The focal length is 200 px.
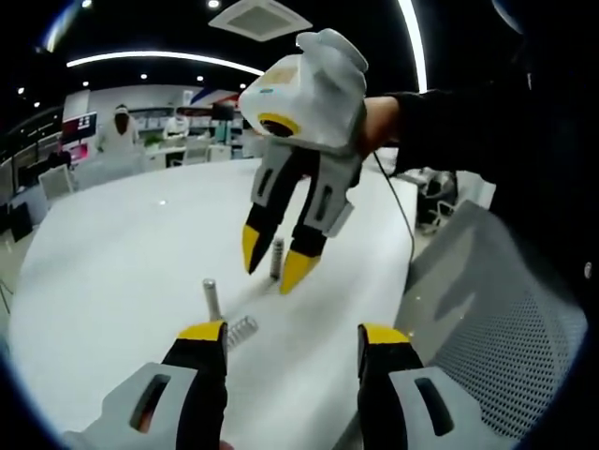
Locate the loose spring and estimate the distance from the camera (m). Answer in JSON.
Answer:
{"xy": [241, 330], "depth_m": 0.180}

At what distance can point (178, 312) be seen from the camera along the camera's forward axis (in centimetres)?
18.1

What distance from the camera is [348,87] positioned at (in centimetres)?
8.8

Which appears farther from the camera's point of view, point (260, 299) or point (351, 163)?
point (260, 299)

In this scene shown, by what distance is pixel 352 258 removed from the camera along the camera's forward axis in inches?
13.29

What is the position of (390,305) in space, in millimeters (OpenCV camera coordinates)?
(130, 102, 241)

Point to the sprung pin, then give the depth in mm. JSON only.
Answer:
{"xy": [278, 258], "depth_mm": 252}

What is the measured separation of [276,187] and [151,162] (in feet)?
8.98

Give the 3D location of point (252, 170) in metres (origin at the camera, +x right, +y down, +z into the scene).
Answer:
(-0.240, -0.328, 0.997)

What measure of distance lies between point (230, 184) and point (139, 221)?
15.82 inches

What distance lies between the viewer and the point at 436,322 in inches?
6.76

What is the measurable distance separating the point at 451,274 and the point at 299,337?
218 millimetres

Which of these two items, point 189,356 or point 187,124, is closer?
point 189,356

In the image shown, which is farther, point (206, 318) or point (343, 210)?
point (206, 318)

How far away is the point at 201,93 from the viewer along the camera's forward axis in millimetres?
3360

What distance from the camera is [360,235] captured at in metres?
0.43

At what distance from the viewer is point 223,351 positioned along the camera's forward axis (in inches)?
3.15

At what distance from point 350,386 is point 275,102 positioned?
0.22 m

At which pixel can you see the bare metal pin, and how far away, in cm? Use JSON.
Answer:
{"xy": [212, 298], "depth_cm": 16.1}

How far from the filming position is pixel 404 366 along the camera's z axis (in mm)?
62
